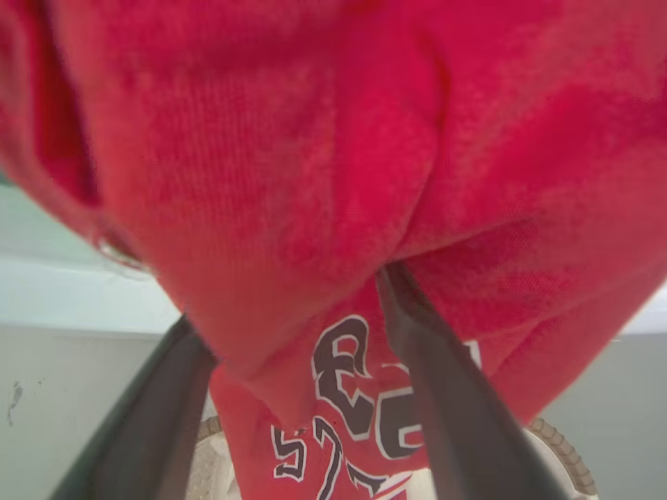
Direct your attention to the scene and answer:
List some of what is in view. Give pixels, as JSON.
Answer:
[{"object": "clothes", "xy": [291, 139]}, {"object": "shirt", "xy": [320, 139]}]

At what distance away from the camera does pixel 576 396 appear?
0.404 metres

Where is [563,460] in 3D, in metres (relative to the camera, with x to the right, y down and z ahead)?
(0.160, 0.147, 0.241)

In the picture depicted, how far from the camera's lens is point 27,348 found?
35.2cm

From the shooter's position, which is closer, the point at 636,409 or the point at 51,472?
the point at 51,472

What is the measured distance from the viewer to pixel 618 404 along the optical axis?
1.332 ft

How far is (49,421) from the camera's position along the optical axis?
335 millimetres

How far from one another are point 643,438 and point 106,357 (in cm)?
61.5

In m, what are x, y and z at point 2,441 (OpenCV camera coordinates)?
(-0.343, 0.199, 0.325)

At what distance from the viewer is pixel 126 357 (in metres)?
0.359

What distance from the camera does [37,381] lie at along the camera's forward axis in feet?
1.129

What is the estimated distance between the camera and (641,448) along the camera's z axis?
1.288ft

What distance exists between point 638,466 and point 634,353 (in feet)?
0.418

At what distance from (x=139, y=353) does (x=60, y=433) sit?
108mm

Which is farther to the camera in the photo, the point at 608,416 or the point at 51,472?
the point at 608,416

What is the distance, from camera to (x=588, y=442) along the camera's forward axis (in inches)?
15.37

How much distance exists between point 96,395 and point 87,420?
2.5 cm
